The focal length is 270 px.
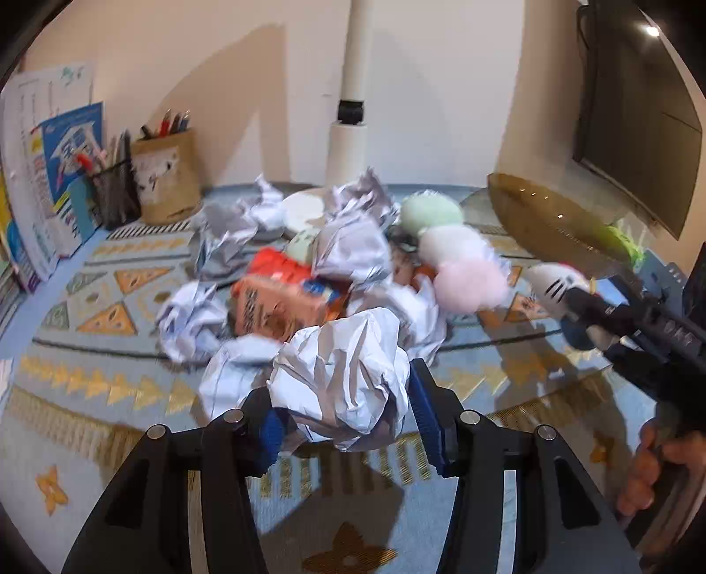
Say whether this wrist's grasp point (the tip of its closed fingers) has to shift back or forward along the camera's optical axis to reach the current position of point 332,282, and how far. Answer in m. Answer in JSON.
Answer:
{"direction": "forward", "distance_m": 0.049}

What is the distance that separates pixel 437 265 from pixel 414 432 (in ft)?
0.32

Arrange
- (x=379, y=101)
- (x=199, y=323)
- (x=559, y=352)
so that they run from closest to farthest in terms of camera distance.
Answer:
(x=199, y=323) → (x=559, y=352) → (x=379, y=101)

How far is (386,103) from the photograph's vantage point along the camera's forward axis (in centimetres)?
29.2

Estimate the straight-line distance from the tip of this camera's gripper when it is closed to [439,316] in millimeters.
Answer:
61

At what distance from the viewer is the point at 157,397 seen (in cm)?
12.4

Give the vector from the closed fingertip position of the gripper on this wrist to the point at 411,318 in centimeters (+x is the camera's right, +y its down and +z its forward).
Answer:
(3.4, -2.2, 0.8)

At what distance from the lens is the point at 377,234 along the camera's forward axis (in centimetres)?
17.7

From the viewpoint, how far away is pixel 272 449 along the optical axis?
0.07m

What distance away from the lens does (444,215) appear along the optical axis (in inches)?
7.08

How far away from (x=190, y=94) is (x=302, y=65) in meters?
0.16

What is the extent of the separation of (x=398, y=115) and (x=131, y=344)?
39.4 cm

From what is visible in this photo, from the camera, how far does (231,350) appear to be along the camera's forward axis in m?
0.13

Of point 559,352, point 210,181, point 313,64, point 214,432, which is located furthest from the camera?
point 210,181

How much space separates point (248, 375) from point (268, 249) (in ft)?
0.37

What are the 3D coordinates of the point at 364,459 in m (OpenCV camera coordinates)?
(0.009, 0.082, 0.115)

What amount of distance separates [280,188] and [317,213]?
12.2 cm

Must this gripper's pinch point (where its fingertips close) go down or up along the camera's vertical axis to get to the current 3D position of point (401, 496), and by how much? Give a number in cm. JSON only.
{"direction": "down", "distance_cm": 6.2}

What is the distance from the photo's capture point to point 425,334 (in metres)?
0.14

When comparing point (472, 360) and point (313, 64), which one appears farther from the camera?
point (313, 64)

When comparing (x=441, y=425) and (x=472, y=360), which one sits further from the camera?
(x=472, y=360)

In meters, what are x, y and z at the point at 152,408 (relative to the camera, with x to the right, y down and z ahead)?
(-0.115, 0.068, 0.118)

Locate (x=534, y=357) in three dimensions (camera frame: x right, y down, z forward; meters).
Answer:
(0.148, 0.050, 0.171)

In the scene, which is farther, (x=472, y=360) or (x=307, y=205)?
(x=307, y=205)

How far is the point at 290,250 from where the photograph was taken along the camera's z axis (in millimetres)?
205

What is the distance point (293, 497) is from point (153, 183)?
13.38 inches

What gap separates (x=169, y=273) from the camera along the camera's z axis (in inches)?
8.30
